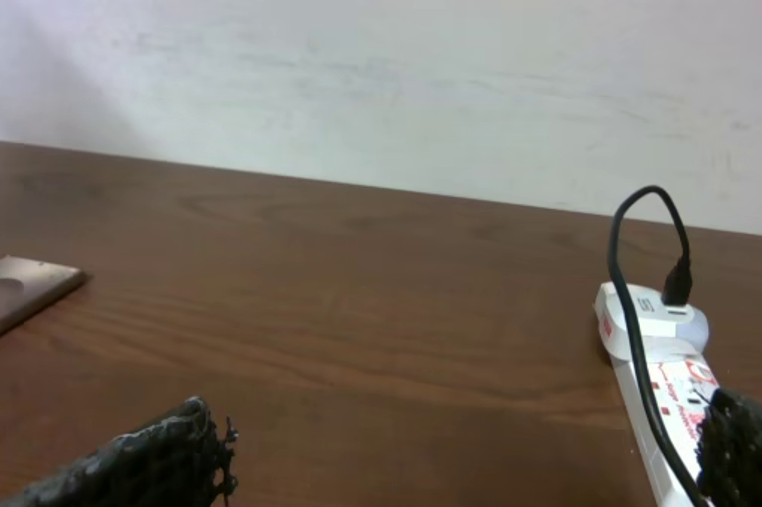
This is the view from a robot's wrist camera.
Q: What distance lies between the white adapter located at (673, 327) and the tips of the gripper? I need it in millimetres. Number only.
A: 283
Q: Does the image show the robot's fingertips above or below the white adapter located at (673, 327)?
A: below
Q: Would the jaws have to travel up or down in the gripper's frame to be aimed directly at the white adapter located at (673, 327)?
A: down
